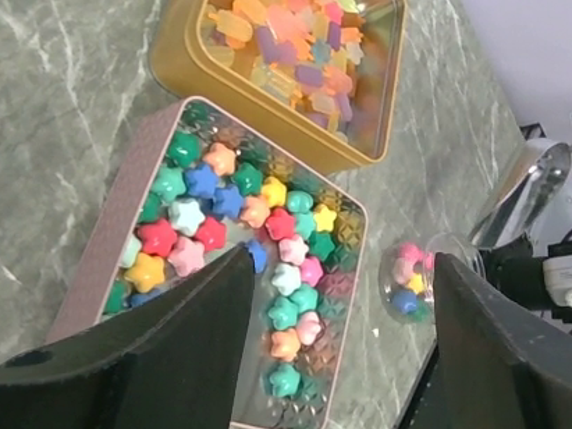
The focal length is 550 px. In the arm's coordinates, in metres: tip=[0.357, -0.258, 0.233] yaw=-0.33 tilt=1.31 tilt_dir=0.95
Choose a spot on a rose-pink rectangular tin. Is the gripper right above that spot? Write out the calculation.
Rose-pink rectangular tin: pixel (85, 279)
Going straight down, the gripper lands at: (64, 305)
Error right in the image ≈ 0.007 m
Error up in the image ≈ 0.014 m
Image right, in the arm's axes = (cos(yaw), sin(yaw)) = (cos(-0.33), sin(-0.33)) = (0.946, -0.324)
Image up, in the arm's axes = (-sin(yaw), cos(yaw)) = (0.324, 0.946)
Move = error right × image right + error up × image up = 0.007 × (0.946, -0.324) + 0.014 × (0.324, 0.946) = (0.011, 0.011) m
Target = tip + move = (0.357, -0.258) + (0.011, 0.011) = (0.368, -0.247) m
Distance to move = √(0.011² + 0.011²) = 0.016 m
Lined up (within 0.02 m)? 0.016 < 0.02, so yes
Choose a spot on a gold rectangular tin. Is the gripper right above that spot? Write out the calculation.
Gold rectangular tin: pixel (185, 42)
Going straight down, the gripper lands at: (64, 305)
Error right in the image ≈ 0.032 m
Error up in the image ≈ 0.158 m
Image right, in the arm's axes = (cos(yaw), sin(yaw)) = (cos(-0.33), sin(-0.33)) = (0.946, -0.324)
Image up, in the arm's axes = (-sin(yaw), cos(yaw)) = (0.324, 0.946)
Move = error right × image right + error up × image up = 0.032 × (0.946, -0.324) + 0.158 × (0.324, 0.946) = (0.081, 0.139) m
Target = tip + move = (0.357, -0.258) + (0.081, 0.139) = (0.438, -0.119) m
Distance to move = √(0.081² + 0.139²) = 0.161 m
Lined up (within 0.02 m)? 0.161 ≥ 0.02, so no
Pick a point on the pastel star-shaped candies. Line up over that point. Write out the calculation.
Pastel star-shaped candies: pixel (255, 209)
Going straight down, the gripper lands at: (64, 305)
Error right in the image ≈ 0.114 m
Error up in the image ≈ 0.077 m
Image right, in the arm's axes = (cos(yaw), sin(yaw)) = (cos(-0.33), sin(-0.33)) = (0.946, -0.324)
Image up, in the arm's axes = (-sin(yaw), cos(yaw)) = (0.324, 0.946)
Move = error right × image right + error up × image up = 0.114 × (0.946, -0.324) + 0.077 × (0.324, 0.946) = (0.133, 0.036) m
Target = tip + move = (0.357, -0.258) + (0.133, 0.036) = (0.490, -0.222) m
Distance to move = √(0.133² + 0.036²) = 0.138 m
Lined up to begin with (within 0.02 m)? 0.138 ≥ 0.02, so no
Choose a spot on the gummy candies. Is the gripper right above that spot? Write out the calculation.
Gummy candies: pixel (290, 14)
Going straight down, the gripper lands at: (64, 305)
Error right in the image ≈ 0.131 m
Error up in the image ≈ 0.245 m
Image right, in the arm's axes = (cos(yaw), sin(yaw)) = (cos(-0.33), sin(-0.33)) = (0.946, -0.324)
Image up, in the arm's axes = (-sin(yaw), cos(yaw)) = (0.324, 0.946)
Move = error right × image right + error up × image up = 0.131 × (0.946, -0.324) + 0.245 × (0.324, 0.946) = (0.203, 0.189) m
Target = tip + move = (0.357, -0.258) + (0.203, 0.189) = (0.560, -0.069) m
Distance to move = √(0.203² + 0.189²) = 0.277 m
Lined up (within 0.02 m)? 0.277 ≥ 0.02, so no
